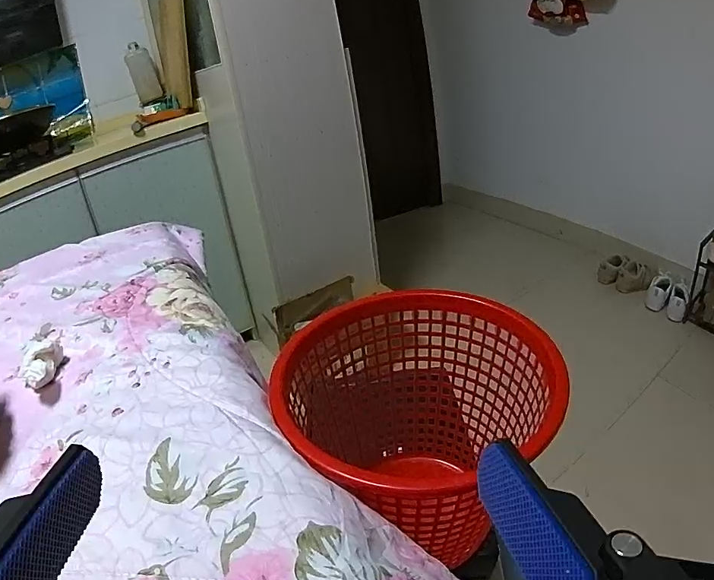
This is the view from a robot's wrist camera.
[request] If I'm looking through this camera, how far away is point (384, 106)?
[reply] 2203 millimetres.
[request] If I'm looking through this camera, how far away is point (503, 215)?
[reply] 2276 millimetres.
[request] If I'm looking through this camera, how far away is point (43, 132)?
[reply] 1169 millimetres.
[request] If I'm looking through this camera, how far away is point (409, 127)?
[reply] 2323 millimetres.
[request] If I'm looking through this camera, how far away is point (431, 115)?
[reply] 2360 millimetres.
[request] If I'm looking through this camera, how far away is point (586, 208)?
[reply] 1855 millimetres.
